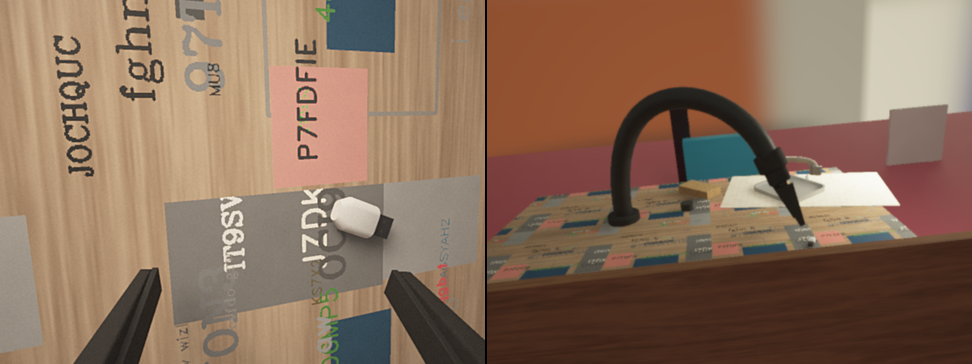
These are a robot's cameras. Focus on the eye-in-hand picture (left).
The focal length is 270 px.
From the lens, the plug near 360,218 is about 5.6 inches away.
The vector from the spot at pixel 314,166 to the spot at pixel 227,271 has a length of 2.8 inches.
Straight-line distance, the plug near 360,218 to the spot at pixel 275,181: 1.9 inches.
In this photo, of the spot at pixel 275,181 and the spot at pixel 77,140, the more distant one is the spot at pixel 275,181.
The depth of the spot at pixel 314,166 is 5.6 inches.
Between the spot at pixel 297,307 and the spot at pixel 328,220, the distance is 2.0 inches.
